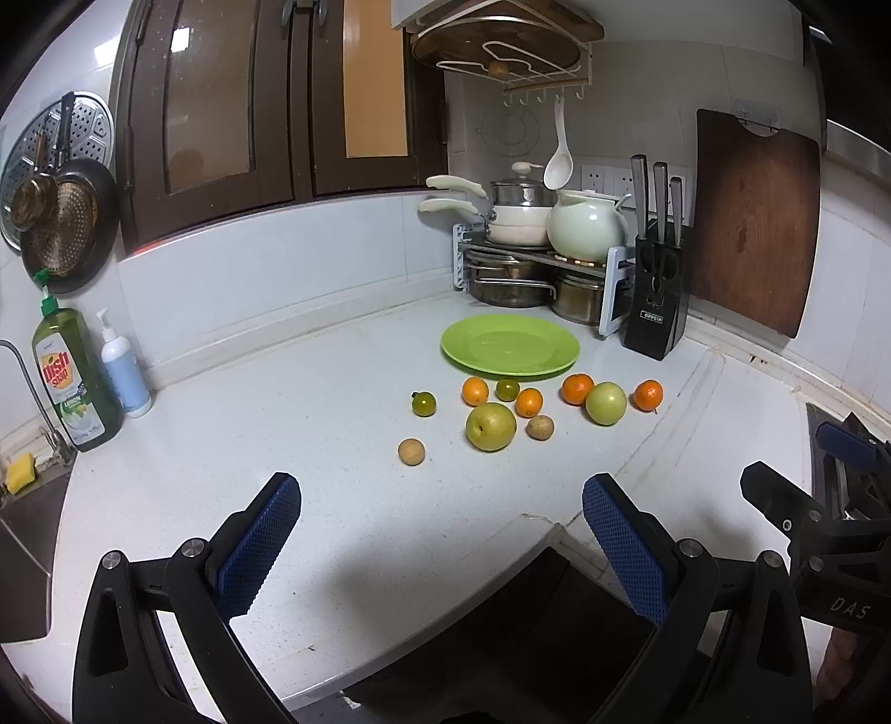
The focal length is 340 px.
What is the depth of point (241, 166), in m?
0.484
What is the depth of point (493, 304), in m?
0.731
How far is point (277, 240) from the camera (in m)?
0.537
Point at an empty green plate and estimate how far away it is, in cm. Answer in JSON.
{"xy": [510, 347], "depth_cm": 54.3}
